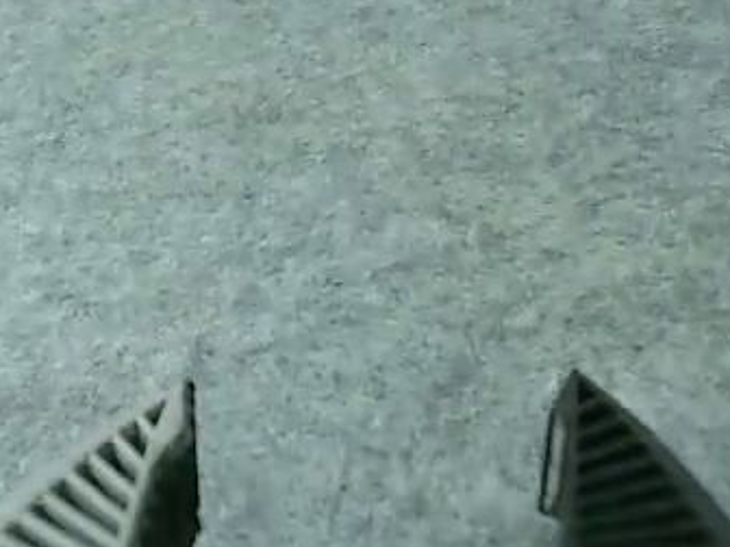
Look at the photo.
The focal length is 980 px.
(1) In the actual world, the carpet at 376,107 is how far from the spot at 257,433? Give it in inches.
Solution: The distance is about 4.7 in.
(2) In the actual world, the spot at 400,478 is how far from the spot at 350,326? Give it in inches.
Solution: The distance is about 1.9 in.
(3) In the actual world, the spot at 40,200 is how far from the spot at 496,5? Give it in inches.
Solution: The distance is about 6.7 in.
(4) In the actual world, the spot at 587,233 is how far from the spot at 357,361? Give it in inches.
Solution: The distance is about 2.8 in.
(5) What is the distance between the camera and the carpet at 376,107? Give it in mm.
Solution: 315 mm or so.
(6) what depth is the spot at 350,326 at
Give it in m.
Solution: Roughly 0.261 m.
